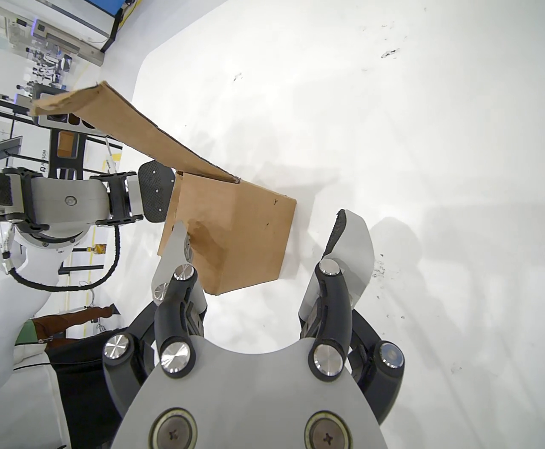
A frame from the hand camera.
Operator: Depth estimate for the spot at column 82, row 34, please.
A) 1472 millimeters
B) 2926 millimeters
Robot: B)
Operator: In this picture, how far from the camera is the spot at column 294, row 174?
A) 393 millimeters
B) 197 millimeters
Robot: B)
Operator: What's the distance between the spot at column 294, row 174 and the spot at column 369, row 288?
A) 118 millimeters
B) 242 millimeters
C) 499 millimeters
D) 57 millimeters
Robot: A)
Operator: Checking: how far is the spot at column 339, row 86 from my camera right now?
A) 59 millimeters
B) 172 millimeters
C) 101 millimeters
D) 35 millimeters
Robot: B)
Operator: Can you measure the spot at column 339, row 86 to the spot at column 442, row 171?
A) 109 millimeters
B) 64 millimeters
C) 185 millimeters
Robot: A)
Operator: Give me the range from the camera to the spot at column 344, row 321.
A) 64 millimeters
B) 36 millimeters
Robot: A)
